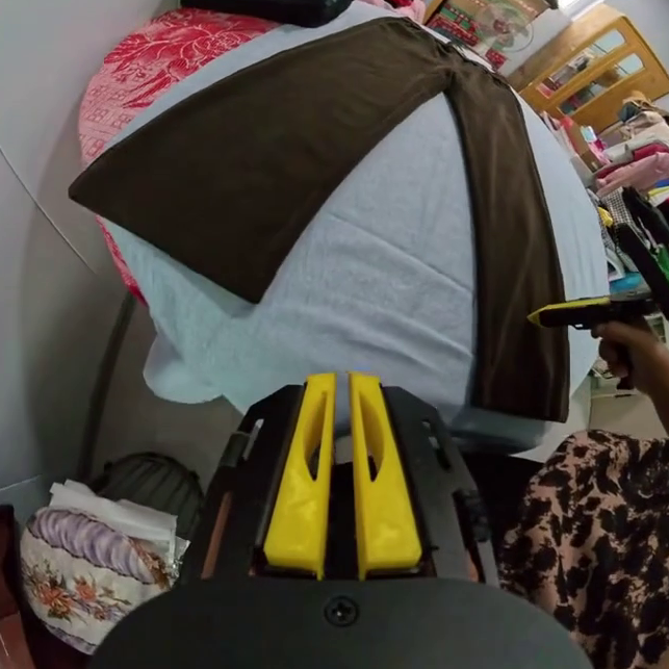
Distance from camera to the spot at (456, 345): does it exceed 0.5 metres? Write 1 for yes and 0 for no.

0

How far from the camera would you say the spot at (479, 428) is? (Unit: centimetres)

about 33.0 centimetres

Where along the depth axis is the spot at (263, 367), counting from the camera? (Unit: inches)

about 10.5 inches

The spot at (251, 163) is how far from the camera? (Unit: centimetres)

about 30.0 centimetres

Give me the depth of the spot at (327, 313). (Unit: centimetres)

about 28.6 centimetres

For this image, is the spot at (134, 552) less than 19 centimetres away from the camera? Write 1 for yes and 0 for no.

0

